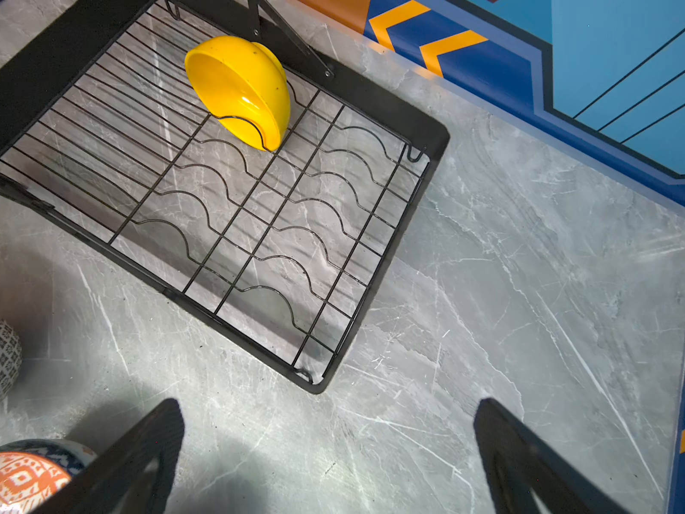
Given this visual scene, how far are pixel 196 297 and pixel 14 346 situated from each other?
15.5 centimetres

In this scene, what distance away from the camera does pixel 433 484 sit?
0.984ft

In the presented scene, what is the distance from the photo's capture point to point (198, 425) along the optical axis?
0.282m

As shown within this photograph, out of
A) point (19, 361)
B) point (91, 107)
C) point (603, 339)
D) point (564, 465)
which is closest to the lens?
point (564, 465)

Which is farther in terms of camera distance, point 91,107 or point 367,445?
point 91,107

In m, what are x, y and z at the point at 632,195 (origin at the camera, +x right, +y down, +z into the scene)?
(0.400, -0.080, 0.411)

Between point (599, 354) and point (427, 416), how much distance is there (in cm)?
22.3

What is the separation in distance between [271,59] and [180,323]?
0.868 ft

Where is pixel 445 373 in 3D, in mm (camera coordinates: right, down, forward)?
(112, 120, 324)

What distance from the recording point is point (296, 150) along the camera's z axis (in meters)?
0.341

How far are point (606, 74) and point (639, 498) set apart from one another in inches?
17.48

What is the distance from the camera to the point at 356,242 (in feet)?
1.042

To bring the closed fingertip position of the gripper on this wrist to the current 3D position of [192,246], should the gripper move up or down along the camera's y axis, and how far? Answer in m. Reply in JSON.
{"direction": "up", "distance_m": 0.058}

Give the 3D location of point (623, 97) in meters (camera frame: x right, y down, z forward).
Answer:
(0.344, -0.183, 0.361)

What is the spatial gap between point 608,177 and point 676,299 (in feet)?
0.546

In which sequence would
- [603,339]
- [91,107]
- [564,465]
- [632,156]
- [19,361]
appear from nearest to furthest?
1. [564,465]
2. [19,361]
3. [91,107]
4. [603,339]
5. [632,156]

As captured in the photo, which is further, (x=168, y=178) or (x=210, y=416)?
(x=168, y=178)

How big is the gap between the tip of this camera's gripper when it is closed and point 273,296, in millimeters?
226

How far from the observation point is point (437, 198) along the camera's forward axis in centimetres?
36.9

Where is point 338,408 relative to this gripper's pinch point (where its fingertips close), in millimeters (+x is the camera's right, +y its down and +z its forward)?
(-1, 99, 206)

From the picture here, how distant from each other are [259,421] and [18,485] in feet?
0.562

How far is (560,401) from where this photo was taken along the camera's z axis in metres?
0.335

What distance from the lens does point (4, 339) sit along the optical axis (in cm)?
24.6

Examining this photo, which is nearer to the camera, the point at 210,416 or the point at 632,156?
the point at 210,416

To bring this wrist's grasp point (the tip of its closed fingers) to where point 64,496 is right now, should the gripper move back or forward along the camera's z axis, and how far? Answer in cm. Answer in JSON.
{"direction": "back", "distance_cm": 3.9}

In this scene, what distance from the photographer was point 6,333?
25.0 cm

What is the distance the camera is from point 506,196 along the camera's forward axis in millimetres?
383
